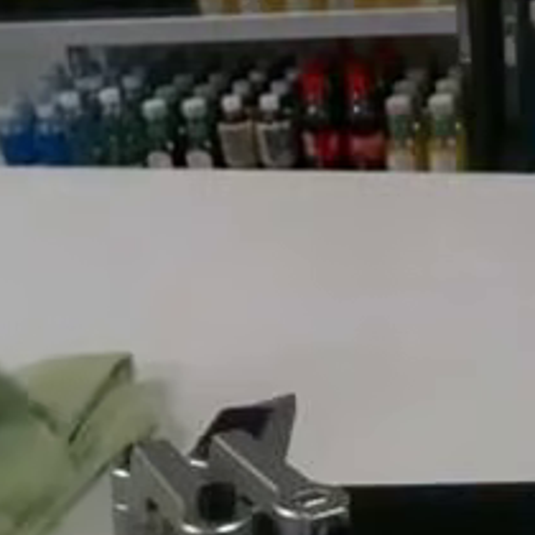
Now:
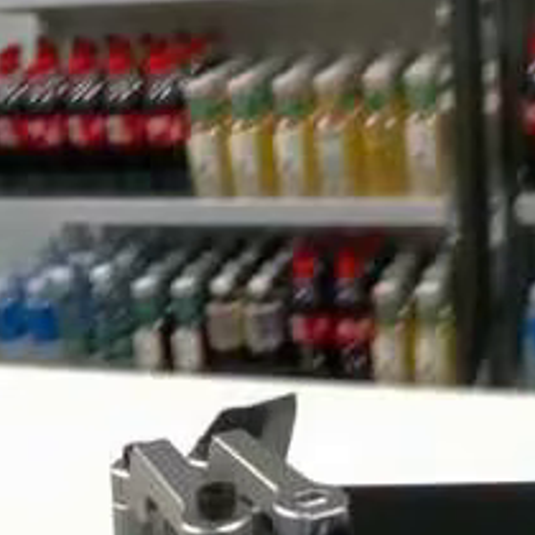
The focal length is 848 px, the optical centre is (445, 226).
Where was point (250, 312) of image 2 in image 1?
[262, 130]
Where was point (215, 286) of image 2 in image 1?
[225, 105]
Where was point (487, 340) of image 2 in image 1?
[502, 154]
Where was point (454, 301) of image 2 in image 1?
[467, 116]
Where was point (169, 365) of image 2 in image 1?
hidden
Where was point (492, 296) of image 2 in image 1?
[507, 115]
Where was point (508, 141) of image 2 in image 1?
out of view
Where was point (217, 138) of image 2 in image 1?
out of view
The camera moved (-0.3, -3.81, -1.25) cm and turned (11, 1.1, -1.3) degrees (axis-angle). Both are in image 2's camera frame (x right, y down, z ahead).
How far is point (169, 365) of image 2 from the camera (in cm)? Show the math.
In image 1: hidden, so can't triangulate
Depth: about 145.9 cm
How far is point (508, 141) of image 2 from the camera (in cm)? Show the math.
In image 1: out of view, so can't triangulate
Depth: about 126.5 cm
